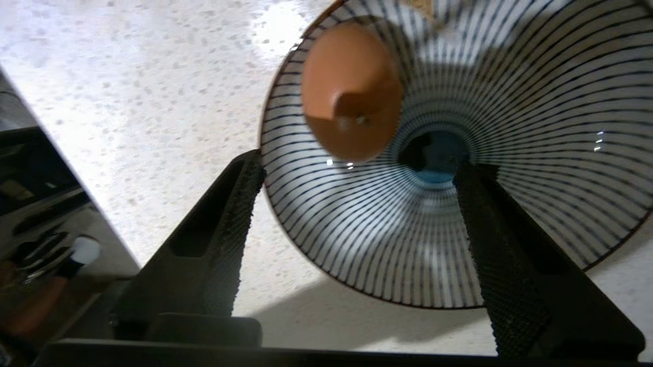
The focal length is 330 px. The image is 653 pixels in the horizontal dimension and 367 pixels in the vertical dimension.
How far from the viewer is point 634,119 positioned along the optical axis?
144 mm

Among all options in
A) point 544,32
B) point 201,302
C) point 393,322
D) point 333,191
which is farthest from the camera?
point 393,322

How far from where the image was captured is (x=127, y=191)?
236mm

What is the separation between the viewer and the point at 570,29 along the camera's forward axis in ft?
0.440

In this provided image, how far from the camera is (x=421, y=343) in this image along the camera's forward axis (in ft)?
0.858

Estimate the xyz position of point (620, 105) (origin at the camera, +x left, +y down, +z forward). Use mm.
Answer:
(-129, -33, 144)

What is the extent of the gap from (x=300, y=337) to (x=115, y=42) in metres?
0.254

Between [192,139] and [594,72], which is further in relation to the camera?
[192,139]

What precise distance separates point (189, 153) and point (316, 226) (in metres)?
0.093

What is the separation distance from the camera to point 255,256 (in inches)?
9.71

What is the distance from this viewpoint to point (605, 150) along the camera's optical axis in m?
0.155

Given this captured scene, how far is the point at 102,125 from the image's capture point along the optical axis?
0.690 feet

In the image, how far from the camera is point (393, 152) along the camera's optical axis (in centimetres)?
17.9

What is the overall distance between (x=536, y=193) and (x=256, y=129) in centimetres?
15.8

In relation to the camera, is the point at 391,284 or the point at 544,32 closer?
the point at 544,32

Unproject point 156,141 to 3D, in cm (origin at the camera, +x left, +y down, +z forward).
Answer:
(10.8, -2.6, 21.0)

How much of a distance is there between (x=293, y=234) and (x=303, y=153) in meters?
0.047

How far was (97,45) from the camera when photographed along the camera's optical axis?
183 millimetres

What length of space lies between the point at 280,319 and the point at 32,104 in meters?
0.233

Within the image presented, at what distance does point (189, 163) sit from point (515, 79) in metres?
0.190

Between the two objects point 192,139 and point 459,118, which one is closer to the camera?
point 459,118

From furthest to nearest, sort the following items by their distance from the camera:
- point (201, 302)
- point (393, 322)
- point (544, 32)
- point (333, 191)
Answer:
1. point (393, 322)
2. point (333, 191)
3. point (544, 32)
4. point (201, 302)

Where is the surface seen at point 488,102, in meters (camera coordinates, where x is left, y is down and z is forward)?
(-0.077, -0.038, 0.158)
